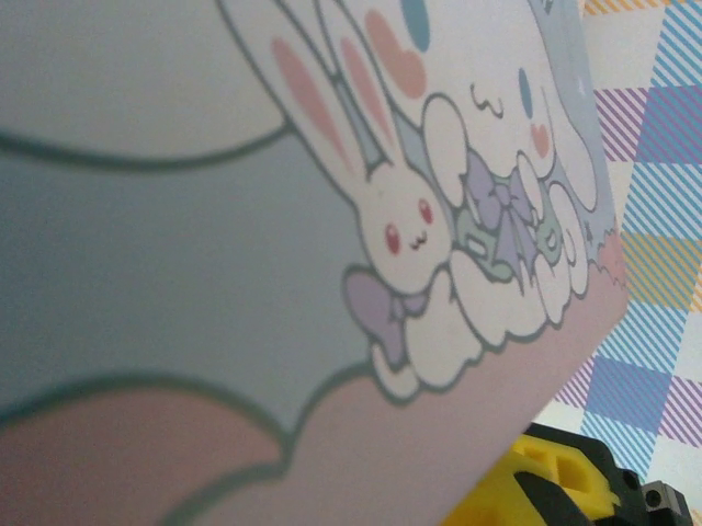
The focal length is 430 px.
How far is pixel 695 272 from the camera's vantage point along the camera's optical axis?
51.6 cm

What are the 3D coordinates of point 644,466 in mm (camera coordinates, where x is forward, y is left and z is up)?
(585, -411, -277)

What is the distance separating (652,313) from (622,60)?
32.0cm

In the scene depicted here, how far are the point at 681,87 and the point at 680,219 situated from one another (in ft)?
0.51

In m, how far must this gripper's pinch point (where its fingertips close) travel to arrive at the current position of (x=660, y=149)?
0.60

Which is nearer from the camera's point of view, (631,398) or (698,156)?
(698,156)

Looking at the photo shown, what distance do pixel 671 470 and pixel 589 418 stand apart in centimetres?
10.8

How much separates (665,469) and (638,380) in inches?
4.86

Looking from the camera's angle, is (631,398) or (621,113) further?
(631,398)

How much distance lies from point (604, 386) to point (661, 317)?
0.12 metres

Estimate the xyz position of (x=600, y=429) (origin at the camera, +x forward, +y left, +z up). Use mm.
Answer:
(610, -366, -236)

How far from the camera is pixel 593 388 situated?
0.61 meters

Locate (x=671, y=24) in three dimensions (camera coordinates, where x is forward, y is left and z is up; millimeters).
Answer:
(491, -376, 276)

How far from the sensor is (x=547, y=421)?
2.149ft

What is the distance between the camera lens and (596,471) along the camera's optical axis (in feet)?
0.46

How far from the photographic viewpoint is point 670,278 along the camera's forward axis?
20.94 inches

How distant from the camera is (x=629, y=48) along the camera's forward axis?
51.7 cm

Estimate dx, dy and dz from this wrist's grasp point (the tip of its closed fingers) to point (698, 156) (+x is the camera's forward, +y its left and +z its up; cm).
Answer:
(40.3, -41.1, 16.1)

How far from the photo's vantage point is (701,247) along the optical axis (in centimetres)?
50.9

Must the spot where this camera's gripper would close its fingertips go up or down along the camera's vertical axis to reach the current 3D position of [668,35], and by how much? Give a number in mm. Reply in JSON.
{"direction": "up", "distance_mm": 300}

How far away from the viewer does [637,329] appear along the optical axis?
562mm

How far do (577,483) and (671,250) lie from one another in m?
0.52

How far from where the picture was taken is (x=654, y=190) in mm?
526
